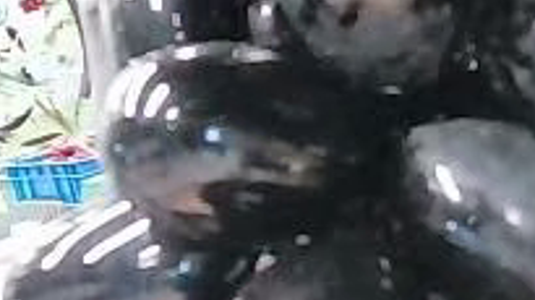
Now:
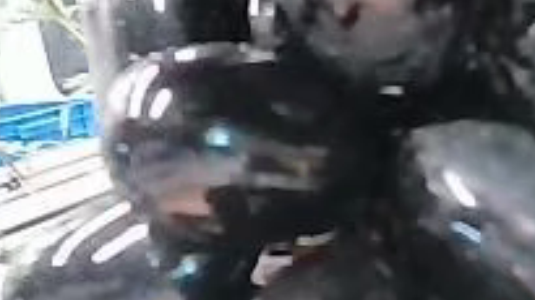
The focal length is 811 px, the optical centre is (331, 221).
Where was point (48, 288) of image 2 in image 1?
on the gripper
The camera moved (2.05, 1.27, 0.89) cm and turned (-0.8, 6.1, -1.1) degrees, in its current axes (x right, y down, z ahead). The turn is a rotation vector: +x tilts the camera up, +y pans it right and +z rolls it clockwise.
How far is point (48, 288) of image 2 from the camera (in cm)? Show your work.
Same point in image 1: it moves with the camera, so can't triangulate
Depth ≈ 7.4 cm
